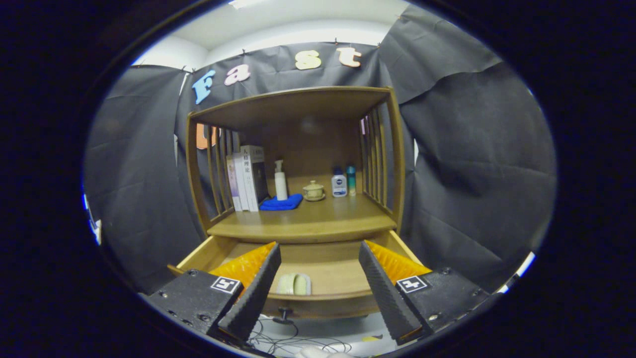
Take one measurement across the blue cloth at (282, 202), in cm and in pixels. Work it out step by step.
True span ≈ 16.0 cm
Opposite edges: (260, 206), (301, 200)
Span in the image = √((301 - 260)² + (206 - 200)²) = 41 px
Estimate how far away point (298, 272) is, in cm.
35.8
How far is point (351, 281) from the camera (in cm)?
30.5
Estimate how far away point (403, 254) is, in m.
0.273
